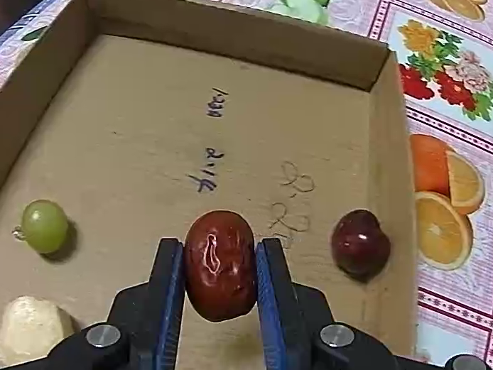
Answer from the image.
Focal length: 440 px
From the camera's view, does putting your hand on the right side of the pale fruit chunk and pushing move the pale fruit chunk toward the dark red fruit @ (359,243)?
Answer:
no
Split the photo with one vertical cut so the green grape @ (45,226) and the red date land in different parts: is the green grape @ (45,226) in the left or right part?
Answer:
left
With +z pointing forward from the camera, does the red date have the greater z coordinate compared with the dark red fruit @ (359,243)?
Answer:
no
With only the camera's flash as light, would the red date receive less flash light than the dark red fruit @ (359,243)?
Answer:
no
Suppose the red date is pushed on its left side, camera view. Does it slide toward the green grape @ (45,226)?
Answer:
no
